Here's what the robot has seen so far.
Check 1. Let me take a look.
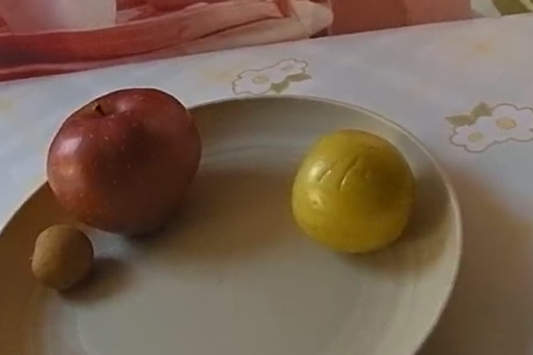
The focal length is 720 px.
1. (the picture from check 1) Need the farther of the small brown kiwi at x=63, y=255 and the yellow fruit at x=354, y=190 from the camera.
small brown kiwi
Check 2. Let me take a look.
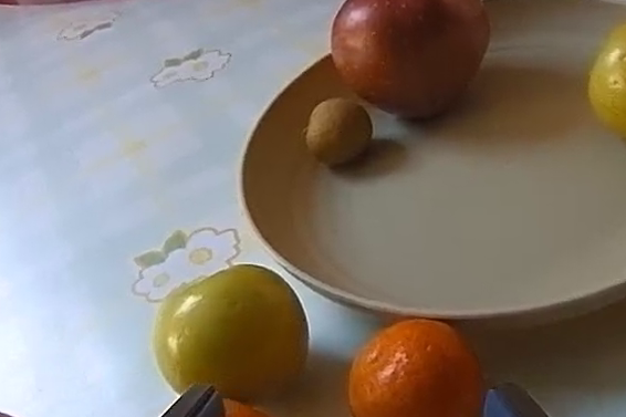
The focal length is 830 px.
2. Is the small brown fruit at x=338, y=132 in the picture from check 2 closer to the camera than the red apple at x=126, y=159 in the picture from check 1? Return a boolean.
False
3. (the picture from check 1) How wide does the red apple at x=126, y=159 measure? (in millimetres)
64
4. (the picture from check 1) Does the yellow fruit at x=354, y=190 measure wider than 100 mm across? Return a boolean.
False
